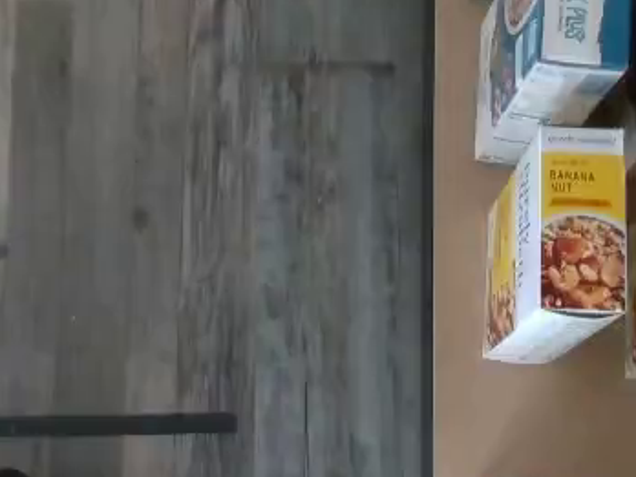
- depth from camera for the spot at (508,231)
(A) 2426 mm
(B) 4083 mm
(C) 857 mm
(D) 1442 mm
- (C)
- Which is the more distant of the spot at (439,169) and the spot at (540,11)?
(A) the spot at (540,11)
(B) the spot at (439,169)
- (B)
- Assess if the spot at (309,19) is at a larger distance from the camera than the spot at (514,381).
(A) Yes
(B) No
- (A)
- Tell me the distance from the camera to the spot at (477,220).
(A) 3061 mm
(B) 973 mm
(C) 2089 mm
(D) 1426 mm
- (B)
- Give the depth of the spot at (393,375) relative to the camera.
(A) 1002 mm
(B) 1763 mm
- (A)
